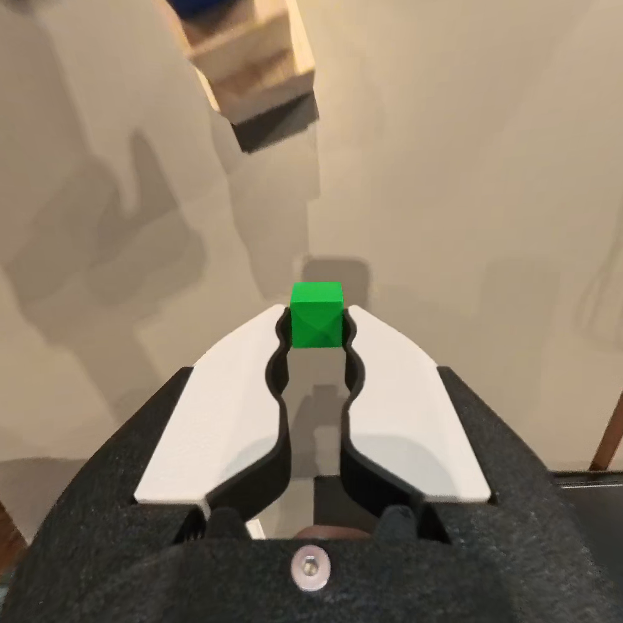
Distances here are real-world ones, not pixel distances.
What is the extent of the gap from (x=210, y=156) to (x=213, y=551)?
0.21 metres

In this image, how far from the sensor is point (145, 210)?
0.738 ft

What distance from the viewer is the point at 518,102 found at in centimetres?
20.4

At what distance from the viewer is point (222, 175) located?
21.8 cm

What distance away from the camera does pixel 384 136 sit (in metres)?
0.21

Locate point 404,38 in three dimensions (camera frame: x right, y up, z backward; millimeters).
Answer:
(52, 149, -193)

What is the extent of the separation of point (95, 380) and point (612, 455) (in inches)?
18.89

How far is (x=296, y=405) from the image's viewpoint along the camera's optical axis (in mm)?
285

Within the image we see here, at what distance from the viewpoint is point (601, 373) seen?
277 mm

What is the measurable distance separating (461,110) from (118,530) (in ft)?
0.82

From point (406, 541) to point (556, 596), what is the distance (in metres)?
0.02

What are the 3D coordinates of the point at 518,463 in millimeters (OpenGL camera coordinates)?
(42, -31, -65)

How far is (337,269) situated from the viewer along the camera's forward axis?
24.1 centimetres

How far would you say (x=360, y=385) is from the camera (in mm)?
87

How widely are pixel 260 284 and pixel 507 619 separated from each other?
22.1 centimetres

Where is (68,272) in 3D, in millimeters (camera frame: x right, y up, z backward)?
(-167, 26, -239)

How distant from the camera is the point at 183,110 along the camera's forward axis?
0.20 metres

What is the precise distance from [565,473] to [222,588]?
404mm
